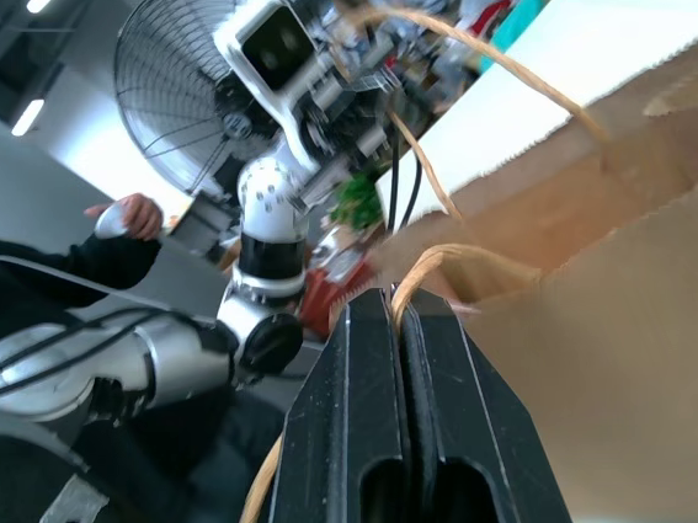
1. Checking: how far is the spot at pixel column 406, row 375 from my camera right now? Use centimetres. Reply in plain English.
6.9 centimeters or so.
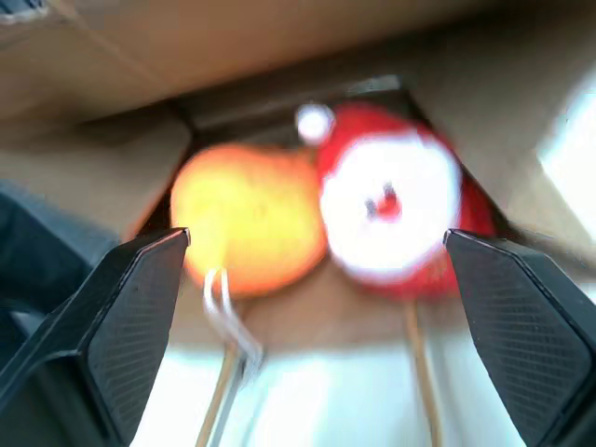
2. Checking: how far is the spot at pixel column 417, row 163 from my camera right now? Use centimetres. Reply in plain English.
14.6 centimeters or so.
